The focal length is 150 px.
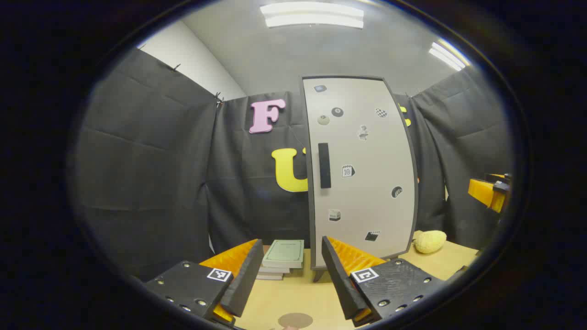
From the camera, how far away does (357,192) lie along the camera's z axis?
0.447 meters

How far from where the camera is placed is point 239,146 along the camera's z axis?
41.48 inches

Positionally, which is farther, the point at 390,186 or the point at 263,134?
the point at 263,134

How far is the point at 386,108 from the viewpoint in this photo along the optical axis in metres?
0.464

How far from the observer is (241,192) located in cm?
98.0

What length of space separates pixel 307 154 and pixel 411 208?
0.458m

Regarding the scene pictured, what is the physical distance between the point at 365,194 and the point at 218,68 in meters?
2.637

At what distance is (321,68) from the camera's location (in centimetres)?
195.0

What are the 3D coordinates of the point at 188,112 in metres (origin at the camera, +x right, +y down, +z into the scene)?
(-0.795, -0.472, 0.830)

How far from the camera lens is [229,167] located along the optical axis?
3.312 feet

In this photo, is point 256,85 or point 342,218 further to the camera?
point 256,85

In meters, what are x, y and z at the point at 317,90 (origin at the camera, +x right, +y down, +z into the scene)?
(0.102, -0.363, 0.536)

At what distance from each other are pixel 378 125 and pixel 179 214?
3.849 feet

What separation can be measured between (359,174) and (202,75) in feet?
7.116

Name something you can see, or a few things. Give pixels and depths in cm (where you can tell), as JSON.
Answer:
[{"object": "cabinet", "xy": [362, 169], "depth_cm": 45.4}, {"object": "wooden table", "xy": [440, 263]}, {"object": "round brown coaster", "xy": [295, 320]}, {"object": "black vertical handle", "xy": [324, 165], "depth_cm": 47.2}]

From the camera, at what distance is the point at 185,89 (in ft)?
2.447

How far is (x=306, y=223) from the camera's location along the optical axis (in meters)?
0.890

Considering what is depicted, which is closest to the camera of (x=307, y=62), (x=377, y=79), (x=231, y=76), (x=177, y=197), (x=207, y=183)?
(x=377, y=79)
